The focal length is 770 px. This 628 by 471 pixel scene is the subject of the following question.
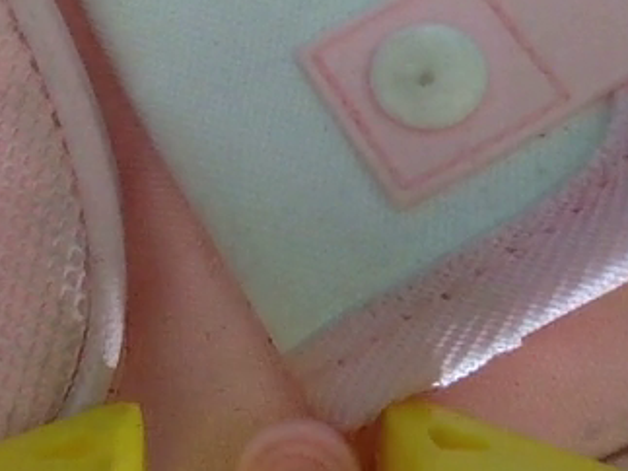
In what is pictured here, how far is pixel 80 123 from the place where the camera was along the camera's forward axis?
0.09m

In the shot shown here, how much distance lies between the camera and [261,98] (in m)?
0.09

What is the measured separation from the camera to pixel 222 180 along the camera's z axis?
9.2 cm

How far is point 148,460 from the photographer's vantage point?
3.77 inches

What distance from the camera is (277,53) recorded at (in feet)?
0.30

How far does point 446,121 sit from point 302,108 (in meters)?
0.02

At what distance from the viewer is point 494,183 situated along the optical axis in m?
0.09

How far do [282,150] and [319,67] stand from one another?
0.01 metres

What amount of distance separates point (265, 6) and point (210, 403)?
4.9 centimetres

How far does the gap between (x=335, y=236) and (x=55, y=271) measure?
34 millimetres

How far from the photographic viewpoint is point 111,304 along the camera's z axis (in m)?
0.09

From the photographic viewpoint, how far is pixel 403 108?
8.9 centimetres

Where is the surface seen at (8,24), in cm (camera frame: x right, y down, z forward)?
(-3.8, -2.6, 9.0)

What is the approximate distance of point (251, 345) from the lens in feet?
0.32

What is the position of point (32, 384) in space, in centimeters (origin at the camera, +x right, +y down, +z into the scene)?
(-3.4, 1.8, 9.0)

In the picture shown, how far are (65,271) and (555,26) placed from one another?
0.214 feet

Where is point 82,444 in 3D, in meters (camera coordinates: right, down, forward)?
(-0.024, 0.022, 0.080)

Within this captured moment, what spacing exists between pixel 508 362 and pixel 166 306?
0.04m
